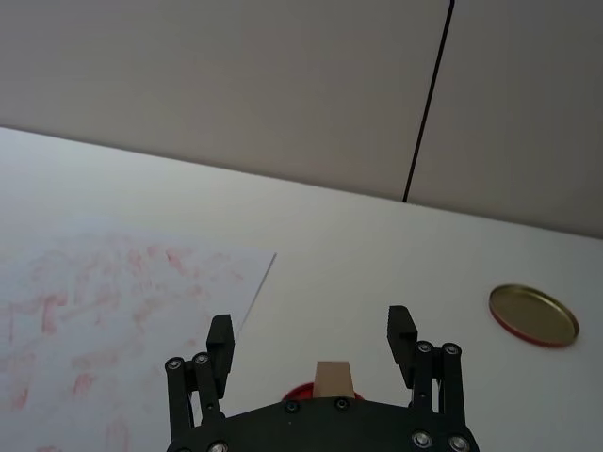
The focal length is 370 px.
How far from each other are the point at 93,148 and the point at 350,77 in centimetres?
36.2

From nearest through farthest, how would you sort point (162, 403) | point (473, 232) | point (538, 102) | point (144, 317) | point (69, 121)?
point (162, 403), point (144, 317), point (538, 102), point (473, 232), point (69, 121)

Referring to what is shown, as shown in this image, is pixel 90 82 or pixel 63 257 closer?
pixel 63 257

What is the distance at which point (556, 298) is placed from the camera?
320 mm

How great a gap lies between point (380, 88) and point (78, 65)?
377 mm

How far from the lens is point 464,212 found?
0.429 meters

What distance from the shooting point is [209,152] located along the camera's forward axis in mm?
479

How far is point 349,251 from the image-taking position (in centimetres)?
35.5

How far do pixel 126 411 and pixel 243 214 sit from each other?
0.223 metres

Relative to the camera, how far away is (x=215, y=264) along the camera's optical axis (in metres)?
0.329

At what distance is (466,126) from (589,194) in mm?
146

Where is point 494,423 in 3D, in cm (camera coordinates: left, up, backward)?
(-11.8, -12.1, -22.5)

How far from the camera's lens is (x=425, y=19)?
0.341 metres

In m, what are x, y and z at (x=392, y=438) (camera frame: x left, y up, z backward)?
(-0.025, -0.057, -0.099)

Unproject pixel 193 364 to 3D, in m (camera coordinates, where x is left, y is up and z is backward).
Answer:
(0.042, -0.055, -0.146)

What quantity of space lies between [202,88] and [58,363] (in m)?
0.323

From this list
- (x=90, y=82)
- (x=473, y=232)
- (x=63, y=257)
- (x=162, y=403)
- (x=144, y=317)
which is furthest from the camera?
(x=90, y=82)

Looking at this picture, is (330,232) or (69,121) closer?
(330,232)

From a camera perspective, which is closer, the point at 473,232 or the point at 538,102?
the point at 538,102

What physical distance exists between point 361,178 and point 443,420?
1.177 ft

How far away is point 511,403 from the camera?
0.236 m

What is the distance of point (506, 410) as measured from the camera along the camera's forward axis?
0.762 feet

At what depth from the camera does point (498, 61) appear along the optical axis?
13.48 inches
